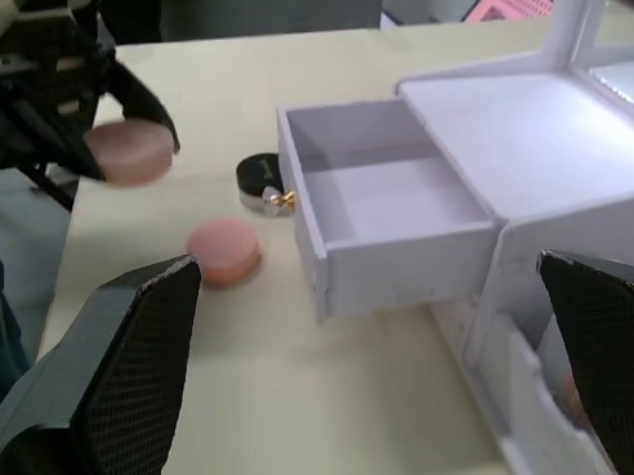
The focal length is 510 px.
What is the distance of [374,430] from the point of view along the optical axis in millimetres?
278

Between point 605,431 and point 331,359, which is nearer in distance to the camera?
point 605,431

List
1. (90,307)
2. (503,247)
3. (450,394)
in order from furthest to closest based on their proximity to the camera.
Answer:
(450,394) → (503,247) → (90,307)

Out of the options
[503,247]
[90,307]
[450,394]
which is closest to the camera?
[90,307]

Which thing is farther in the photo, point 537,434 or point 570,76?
point 570,76

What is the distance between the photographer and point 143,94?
323 millimetres

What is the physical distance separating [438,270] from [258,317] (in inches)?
5.61

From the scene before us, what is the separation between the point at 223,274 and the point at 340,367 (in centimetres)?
10.6

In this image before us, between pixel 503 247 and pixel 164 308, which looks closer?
pixel 164 308

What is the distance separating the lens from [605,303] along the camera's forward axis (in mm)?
81

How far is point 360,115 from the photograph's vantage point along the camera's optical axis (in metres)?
0.33

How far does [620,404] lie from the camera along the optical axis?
0.08 m

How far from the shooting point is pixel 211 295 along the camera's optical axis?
353 mm

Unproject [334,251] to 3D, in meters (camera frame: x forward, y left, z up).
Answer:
(0.220, -0.008, -0.006)

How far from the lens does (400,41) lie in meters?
0.71

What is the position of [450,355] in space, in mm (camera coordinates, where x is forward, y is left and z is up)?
(312, -83, -73)

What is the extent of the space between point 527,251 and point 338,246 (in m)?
0.09

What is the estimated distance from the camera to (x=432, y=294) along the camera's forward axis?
0.832ft

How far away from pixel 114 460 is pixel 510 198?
21.3 cm

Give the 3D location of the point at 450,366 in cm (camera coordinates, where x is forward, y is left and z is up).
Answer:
(30.7, -8.1, -7.8)

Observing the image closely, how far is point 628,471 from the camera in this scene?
76 mm

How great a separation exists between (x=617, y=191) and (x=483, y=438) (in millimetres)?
147

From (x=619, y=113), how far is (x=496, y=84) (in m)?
0.08
